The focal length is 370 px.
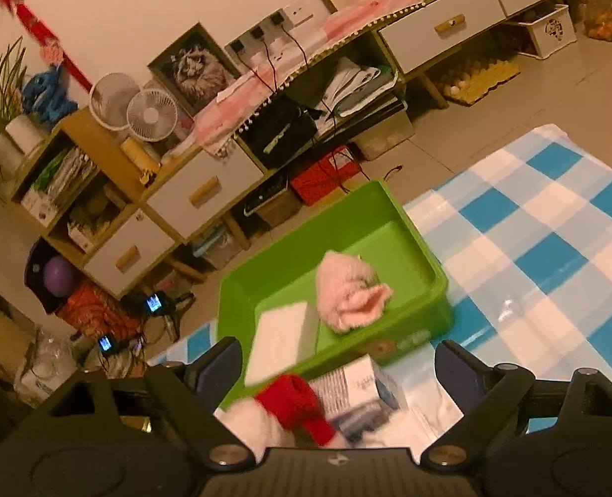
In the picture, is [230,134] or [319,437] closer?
[319,437]

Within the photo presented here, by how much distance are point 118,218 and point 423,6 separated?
1227 millimetres

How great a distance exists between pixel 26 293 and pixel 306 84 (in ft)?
5.44

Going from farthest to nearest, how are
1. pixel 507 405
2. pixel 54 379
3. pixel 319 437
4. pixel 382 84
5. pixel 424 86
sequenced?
pixel 54 379, pixel 424 86, pixel 382 84, pixel 319 437, pixel 507 405

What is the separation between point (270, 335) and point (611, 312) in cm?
34.3

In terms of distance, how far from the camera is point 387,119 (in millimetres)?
1146

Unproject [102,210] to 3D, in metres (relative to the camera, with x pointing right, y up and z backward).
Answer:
(-0.776, 0.149, -1.262)

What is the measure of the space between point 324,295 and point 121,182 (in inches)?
39.72

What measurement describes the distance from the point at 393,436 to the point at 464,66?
1.38 m

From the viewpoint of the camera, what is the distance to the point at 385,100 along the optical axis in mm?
1094

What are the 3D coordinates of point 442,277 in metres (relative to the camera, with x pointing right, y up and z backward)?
(0.108, -0.023, -0.281)

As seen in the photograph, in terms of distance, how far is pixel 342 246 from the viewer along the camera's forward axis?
0.48 metres

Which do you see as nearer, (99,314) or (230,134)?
(230,134)

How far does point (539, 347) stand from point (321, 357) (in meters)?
0.18

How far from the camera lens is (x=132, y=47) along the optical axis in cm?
109.4

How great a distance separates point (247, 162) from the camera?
1.14m

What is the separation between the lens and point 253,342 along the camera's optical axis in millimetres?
416

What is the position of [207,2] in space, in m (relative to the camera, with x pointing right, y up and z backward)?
(-0.365, 0.864, -1.069)

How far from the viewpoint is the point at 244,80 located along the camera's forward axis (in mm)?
1105

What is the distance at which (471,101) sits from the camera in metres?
1.09

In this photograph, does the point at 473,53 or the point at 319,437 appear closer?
the point at 319,437

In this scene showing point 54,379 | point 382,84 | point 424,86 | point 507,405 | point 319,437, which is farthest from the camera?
point 54,379

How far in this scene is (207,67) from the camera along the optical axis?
119.7cm
